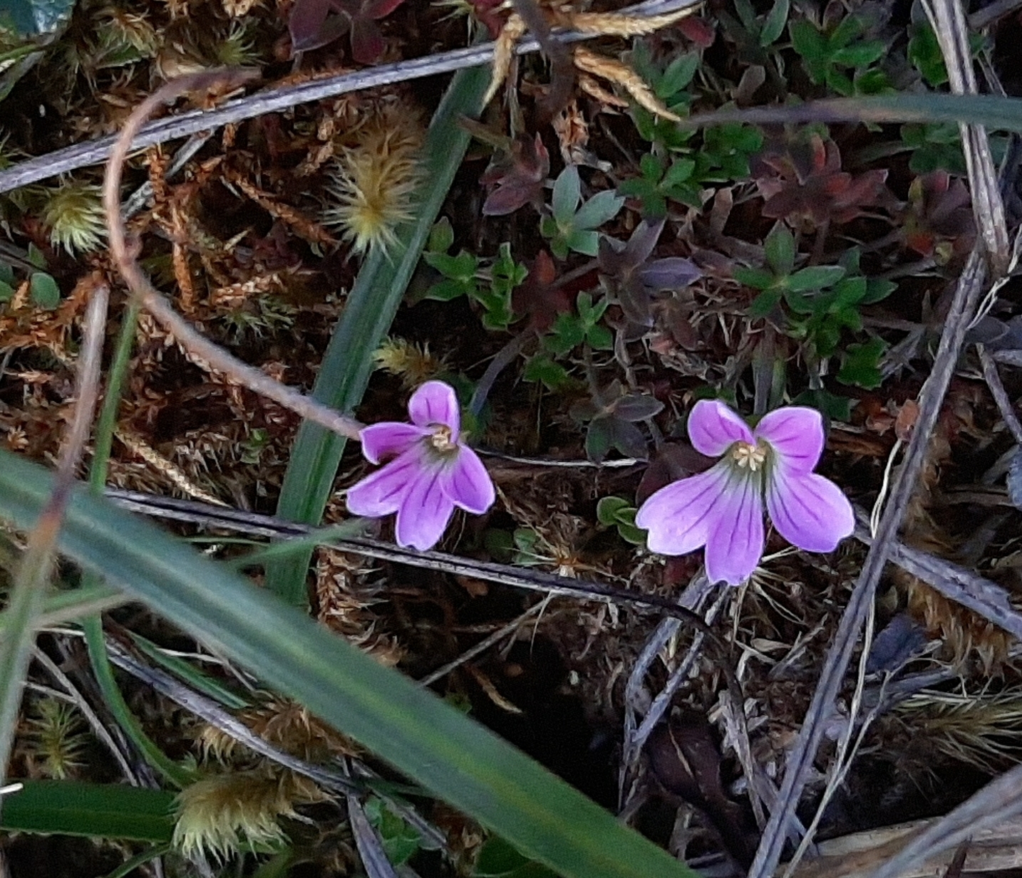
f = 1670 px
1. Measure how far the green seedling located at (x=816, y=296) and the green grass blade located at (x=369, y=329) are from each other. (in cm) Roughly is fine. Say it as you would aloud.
Four centimetres
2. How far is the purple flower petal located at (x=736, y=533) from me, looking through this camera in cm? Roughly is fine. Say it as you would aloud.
Thirteen centimetres
